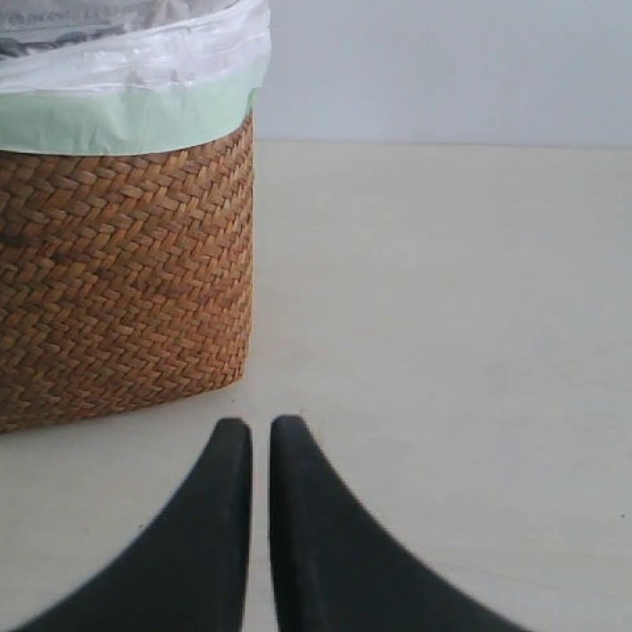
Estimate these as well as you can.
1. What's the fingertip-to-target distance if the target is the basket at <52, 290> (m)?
around 0.186 m
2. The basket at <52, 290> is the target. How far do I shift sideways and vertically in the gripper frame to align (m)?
left: 0.090 m, then down: 0.028 m
